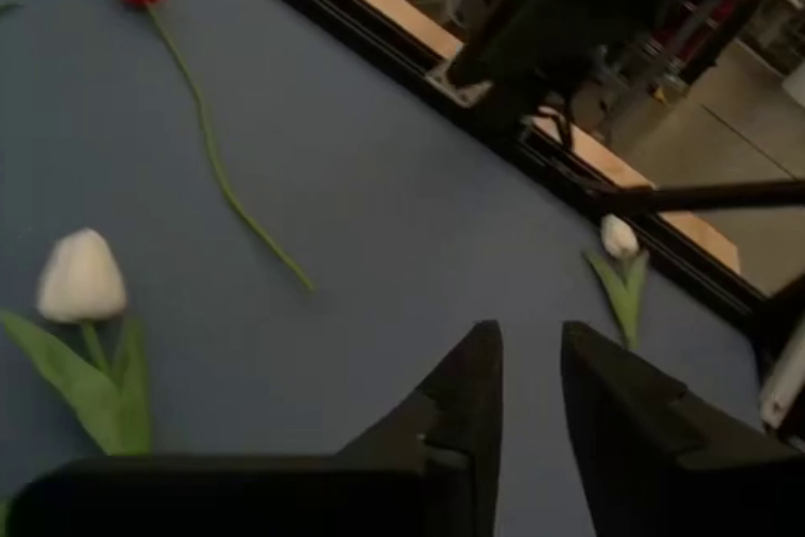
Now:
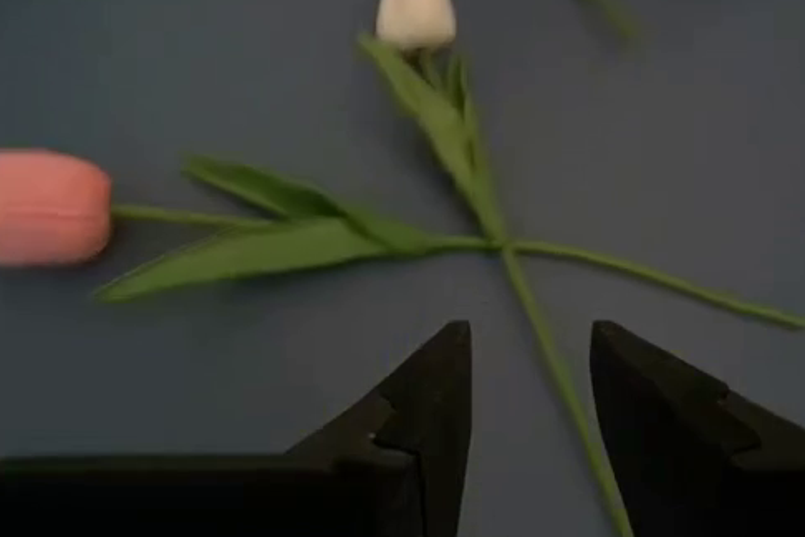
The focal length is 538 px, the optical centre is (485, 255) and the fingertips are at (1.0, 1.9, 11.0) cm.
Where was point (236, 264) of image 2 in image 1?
out of view
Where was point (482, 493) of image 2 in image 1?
out of view
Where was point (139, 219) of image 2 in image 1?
out of view
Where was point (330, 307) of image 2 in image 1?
out of view
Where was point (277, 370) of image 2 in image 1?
out of view
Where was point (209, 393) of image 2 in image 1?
out of view
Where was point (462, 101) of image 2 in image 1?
[125, 369]
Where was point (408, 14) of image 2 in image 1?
[69, 289]
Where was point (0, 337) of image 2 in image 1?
out of view
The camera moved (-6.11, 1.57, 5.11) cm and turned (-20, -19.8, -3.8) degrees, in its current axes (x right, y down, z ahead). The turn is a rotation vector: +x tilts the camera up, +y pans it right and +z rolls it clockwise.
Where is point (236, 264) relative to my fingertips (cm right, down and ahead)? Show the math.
Same point in image 1: out of view, so can't triangulate
Depth by eye ≈ 18.5 cm
Right of the camera = (x − centre x) × depth ÷ focal length = (236 − 485) × 18.5 ÷ 538 = -8.6 cm
Down from the camera = (y − centre y) × depth ÷ focal length = (264 − 255) × 18.5 ÷ 538 = 0.3 cm
Offset = (right, down, depth) − fingertips = (-8.6, 0.3, 18.5) − (1.0, 1.9, 11.0) = (-9.6, -1.6, 7.5) cm
Between the fingers? no
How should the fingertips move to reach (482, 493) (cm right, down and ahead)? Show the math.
Same point in image 1: out of view, so can't triangulate
Depth by eye ≈ 19.7 cm
Right of the camera = (x − centre x) × depth ÷ focal length = (482 − 485) × 19.7 ÷ 538 = -0.1 cm
Down from the camera = (y − centre y) × depth ÷ focal length = (493 − 255) × 19.7 ÷ 538 = 8.7 cm
Offset = (right, down, depth) − fingertips = (-0.1, 8.7, 19.7) − (1.0, 1.9, 11.0) = (-1.1, 6.8, 8.7) cm
Between the fingers? no
